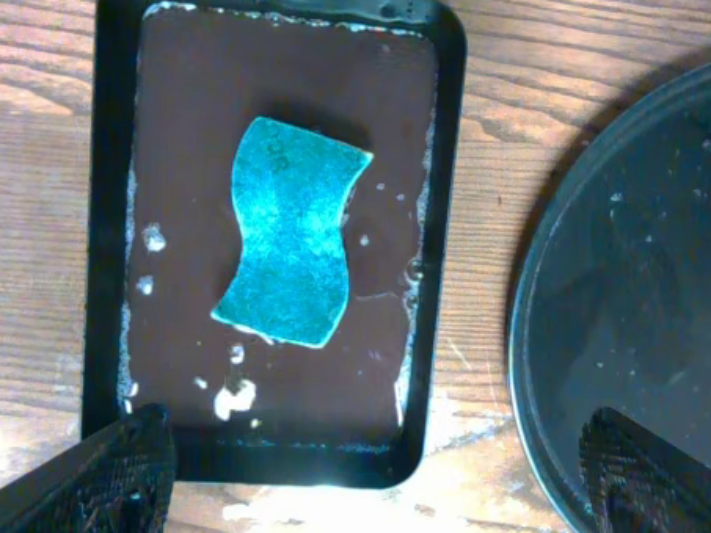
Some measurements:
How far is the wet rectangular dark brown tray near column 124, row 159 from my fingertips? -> 10 inches
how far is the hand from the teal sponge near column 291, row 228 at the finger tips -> 8 inches
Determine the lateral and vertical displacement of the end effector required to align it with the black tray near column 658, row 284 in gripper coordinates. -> right by 7 inches, down by 4 inches
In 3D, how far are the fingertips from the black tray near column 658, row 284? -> 12 inches
